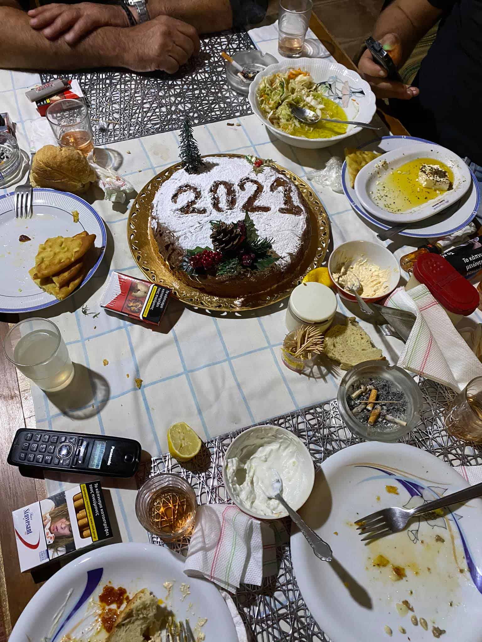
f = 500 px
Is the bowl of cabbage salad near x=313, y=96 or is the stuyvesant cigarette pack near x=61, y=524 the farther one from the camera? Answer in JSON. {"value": "bowl of cabbage salad"}
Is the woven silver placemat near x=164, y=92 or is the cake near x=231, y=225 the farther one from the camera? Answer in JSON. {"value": "woven silver placemat"}
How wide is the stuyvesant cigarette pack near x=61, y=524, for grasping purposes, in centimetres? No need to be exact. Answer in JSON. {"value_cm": 6}
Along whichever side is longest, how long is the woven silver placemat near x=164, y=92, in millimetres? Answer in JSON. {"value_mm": 372}
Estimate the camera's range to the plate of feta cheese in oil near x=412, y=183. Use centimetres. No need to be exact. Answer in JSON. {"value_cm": 76}
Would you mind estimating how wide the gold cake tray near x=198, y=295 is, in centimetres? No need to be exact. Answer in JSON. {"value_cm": 28}
